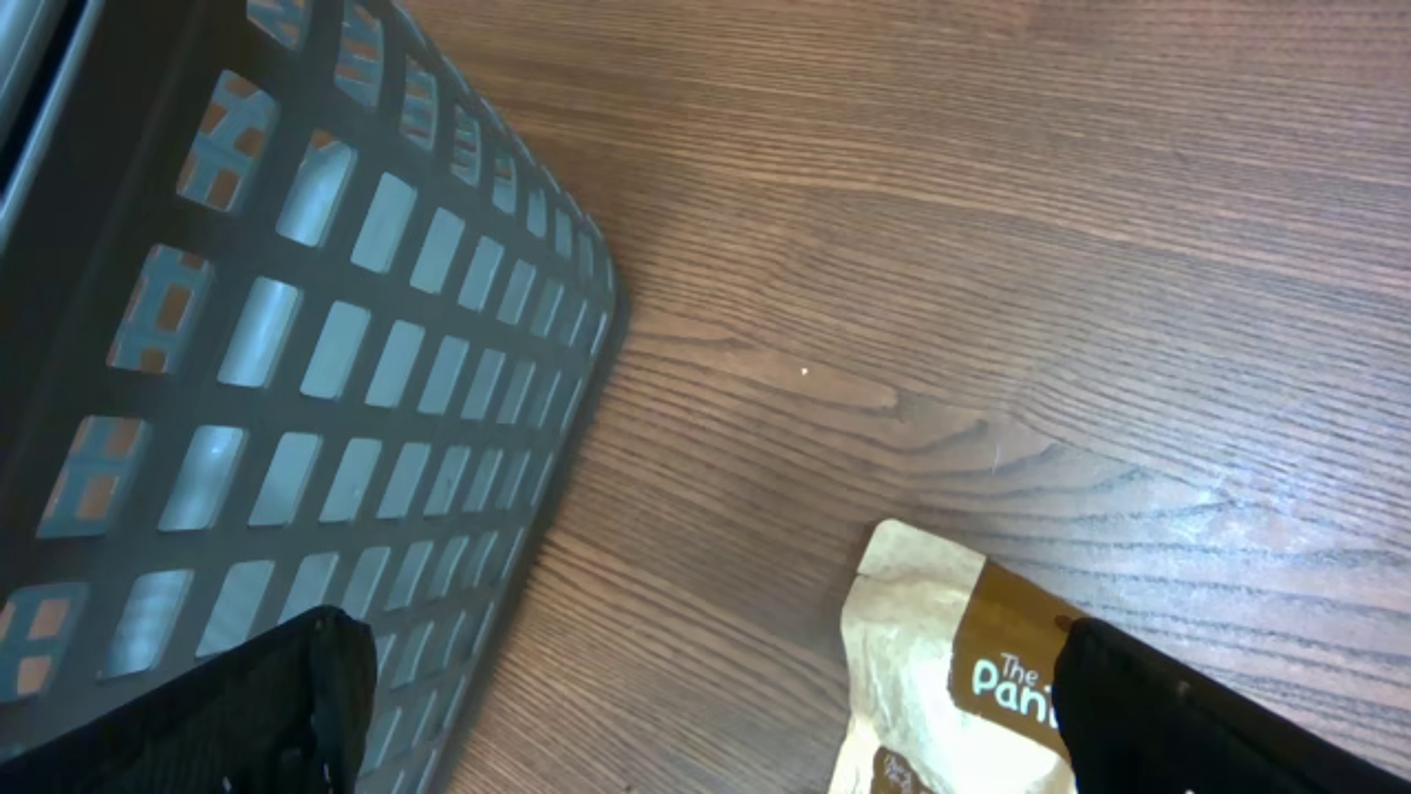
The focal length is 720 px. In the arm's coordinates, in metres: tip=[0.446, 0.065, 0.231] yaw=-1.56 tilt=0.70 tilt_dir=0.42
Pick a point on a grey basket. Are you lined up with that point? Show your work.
Grey basket: at (316, 301)
Going straight down, the gripper lands at: (869, 570)
Gap right in the image ~ -0.113 m
Gap up in the image ~ 0.070 m
Image right, in the arm's axes = (cos(yaw), sin(yaw)) = (cos(-1.56), sin(-1.56)) = (0.011, -1.000)
Image up, in the arm's axes = (-sin(yaw), cos(yaw)) = (1.000, 0.011)
Move = gap right * image right + gap up * image up = -0.113 * (0.011, -1.000) + 0.070 * (1.000, 0.011) = (0.069, 0.114) m
Goal = tip + move = (0.446, 0.065) + (0.069, 0.114) = (0.515, 0.179) m
Length of the move = sqrt(0.069**2 + 0.114**2) = 0.133 m
Lined up (within 0.02 m)? 0.133 >= 0.02, so no
